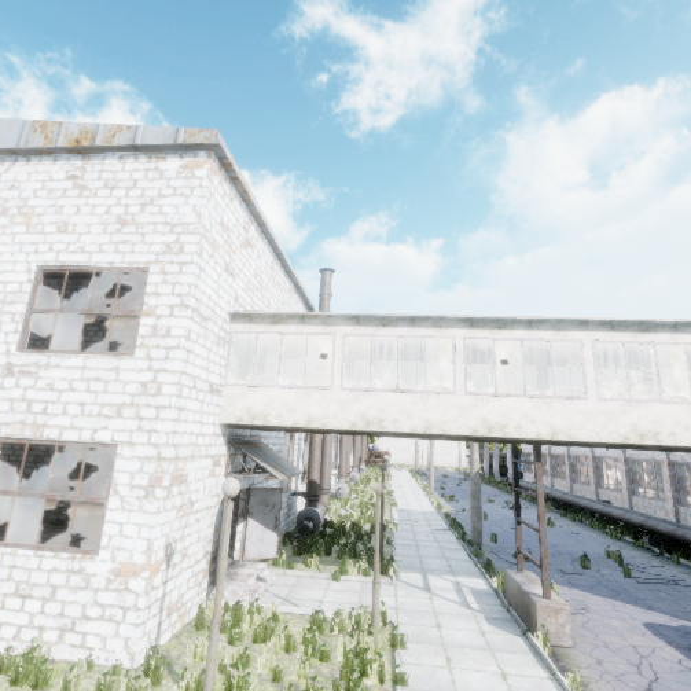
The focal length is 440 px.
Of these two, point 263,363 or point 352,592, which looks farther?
point 263,363

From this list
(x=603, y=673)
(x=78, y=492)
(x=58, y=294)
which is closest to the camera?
(x=603, y=673)

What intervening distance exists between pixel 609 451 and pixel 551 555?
14.4 meters

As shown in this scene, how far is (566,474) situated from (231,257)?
115 ft

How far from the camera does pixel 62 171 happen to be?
35.9 feet

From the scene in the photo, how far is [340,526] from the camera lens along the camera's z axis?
1993cm

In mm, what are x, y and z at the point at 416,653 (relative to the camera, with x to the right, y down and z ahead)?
(1490, 6432, 9688)

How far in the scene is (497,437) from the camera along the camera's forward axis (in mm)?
11659

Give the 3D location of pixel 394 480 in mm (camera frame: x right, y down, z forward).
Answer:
(5853, 15927, 53754)

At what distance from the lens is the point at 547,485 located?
42067 mm

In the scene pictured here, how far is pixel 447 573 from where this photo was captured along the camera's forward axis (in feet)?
51.5

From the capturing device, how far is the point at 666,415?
10837mm

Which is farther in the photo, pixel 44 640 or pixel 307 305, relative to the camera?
pixel 307 305

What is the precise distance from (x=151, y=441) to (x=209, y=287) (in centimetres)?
384

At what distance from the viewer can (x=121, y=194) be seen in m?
10.6

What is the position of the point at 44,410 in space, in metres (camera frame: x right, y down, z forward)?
(-6.56, 1.38, 9.60)

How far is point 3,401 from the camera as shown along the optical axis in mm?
9734

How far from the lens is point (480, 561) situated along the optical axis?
17656mm

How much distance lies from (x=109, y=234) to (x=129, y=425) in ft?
15.2

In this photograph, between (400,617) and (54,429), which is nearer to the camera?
(54,429)

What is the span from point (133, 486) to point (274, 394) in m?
3.98

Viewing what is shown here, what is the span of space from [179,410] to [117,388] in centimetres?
143

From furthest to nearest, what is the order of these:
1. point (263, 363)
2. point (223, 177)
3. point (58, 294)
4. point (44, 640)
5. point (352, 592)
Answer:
point (58, 294), point (263, 363), point (352, 592), point (223, 177), point (44, 640)
